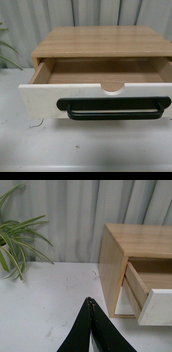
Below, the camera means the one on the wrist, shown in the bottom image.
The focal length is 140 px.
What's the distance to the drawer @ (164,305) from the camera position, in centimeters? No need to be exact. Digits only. 23
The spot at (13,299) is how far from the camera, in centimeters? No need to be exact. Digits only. 45
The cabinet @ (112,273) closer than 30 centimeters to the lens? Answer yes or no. No
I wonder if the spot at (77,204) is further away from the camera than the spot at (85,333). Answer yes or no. Yes
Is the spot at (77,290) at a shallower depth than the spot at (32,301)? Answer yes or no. No
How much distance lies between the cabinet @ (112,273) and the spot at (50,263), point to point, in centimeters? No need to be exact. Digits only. 37
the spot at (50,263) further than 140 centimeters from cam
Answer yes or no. No
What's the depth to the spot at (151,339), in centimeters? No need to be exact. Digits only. 37
